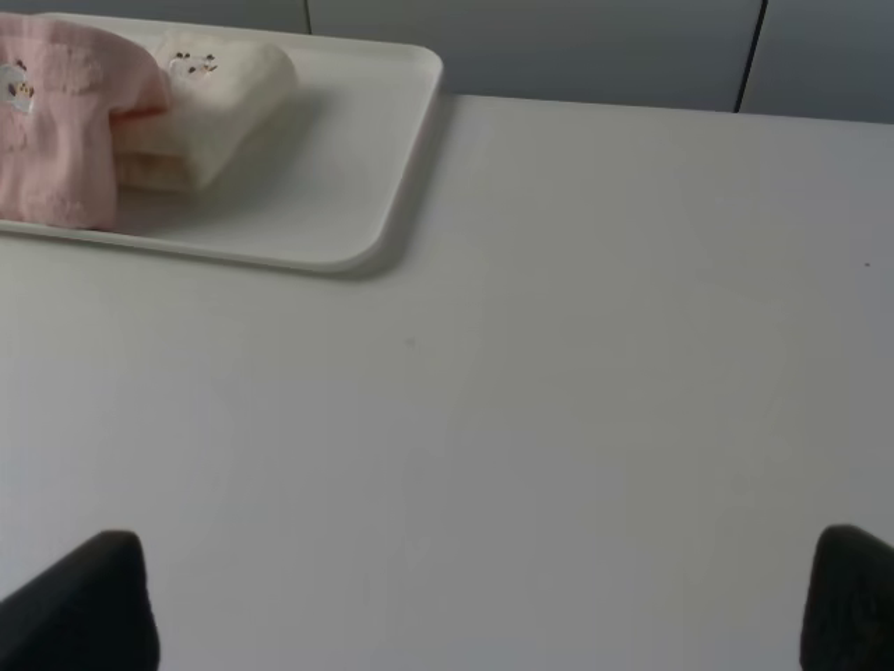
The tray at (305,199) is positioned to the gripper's left.
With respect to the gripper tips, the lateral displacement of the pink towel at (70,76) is 0.208 m to the left.
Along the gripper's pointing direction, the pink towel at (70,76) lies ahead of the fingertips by 0.387 m.
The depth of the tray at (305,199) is 0.535 m.
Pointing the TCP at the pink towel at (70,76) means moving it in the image up.
